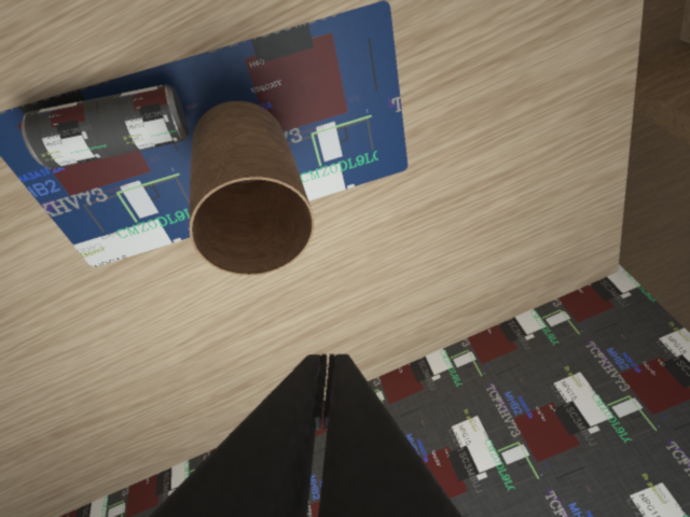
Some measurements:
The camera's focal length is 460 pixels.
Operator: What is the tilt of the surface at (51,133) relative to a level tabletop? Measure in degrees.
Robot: 33°
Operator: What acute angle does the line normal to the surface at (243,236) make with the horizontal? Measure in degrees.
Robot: 0°
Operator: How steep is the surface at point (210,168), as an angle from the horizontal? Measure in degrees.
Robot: 90°
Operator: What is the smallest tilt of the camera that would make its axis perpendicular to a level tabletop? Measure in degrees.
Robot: 44°
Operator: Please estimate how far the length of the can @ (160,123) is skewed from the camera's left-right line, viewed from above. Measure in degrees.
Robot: 6°
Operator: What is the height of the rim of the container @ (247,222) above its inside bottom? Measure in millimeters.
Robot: 155mm
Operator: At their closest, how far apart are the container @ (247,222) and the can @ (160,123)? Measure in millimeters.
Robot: 7mm
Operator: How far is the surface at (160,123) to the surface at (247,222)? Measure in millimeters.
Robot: 126mm
